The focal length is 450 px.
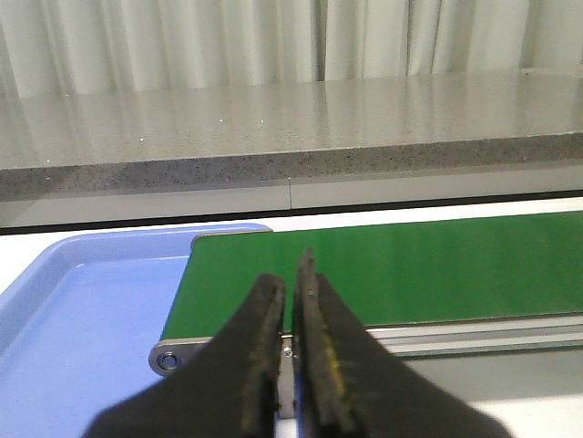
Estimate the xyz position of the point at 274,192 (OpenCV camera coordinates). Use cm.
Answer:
(-2.5, -0.8, 62.3)

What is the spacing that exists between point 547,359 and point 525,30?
1049 millimetres

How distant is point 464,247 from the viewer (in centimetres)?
38.6

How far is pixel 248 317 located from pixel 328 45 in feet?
3.627

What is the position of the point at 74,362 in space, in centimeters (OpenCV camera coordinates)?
(-18.3, 13.7, 37.8)

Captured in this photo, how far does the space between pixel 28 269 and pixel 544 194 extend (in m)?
0.657

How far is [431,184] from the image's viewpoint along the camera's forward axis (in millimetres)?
624

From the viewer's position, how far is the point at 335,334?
0.083 meters

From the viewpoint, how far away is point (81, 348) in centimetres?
39.4

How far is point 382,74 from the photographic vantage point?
3.766 feet

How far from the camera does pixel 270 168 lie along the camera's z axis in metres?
0.602

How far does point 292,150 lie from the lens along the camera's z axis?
23.65 inches

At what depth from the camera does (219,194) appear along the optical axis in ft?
2.039

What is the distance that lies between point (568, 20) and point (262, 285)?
1340mm

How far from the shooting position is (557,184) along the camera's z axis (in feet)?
2.070

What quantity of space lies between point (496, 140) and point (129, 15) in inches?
35.28

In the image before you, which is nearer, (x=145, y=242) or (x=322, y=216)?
(x=145, y=242)

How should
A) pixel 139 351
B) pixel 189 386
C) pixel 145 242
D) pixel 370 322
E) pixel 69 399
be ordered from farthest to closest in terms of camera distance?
pixel 145 242 > pixel 139 351 > pixel 69 399 > pixel 370 322 > pixel 189 386

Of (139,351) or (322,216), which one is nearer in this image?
(139,351)

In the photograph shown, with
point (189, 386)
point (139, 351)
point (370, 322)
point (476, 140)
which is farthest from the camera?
point (476, 140)

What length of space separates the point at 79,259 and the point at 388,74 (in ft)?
2.901

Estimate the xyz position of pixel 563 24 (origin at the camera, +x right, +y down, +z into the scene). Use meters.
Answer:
(0.691, -0.444, 1.145)
